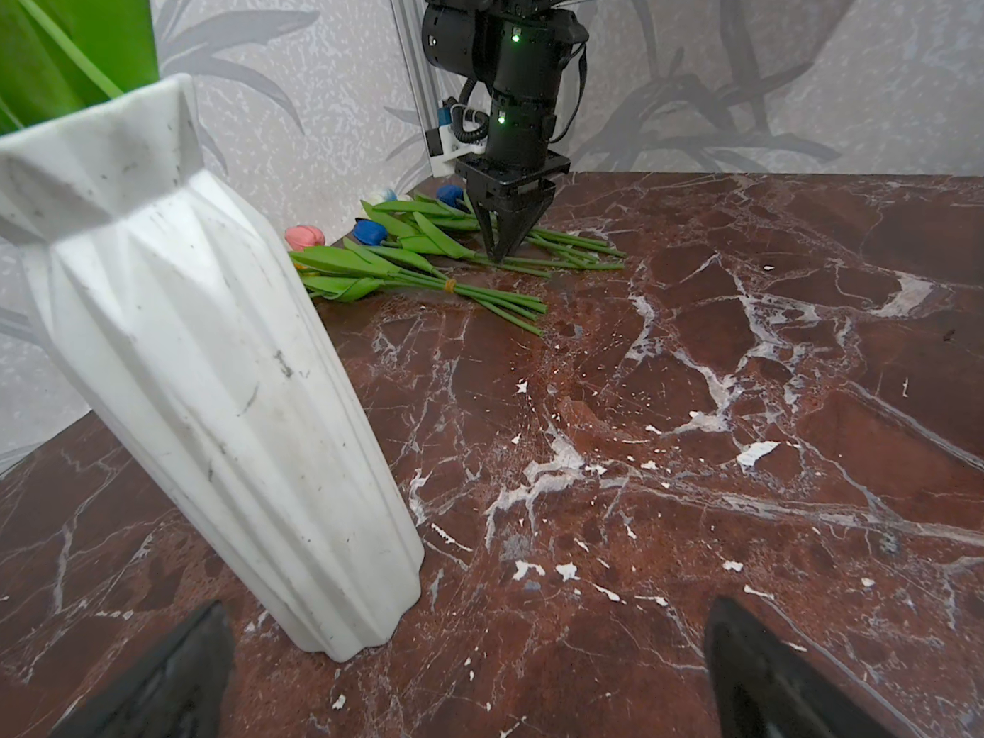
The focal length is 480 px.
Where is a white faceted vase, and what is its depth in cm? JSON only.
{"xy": [176, 321], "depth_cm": 14.2}
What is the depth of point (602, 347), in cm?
38.8
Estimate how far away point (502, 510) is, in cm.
29.3
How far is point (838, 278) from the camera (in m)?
0.39
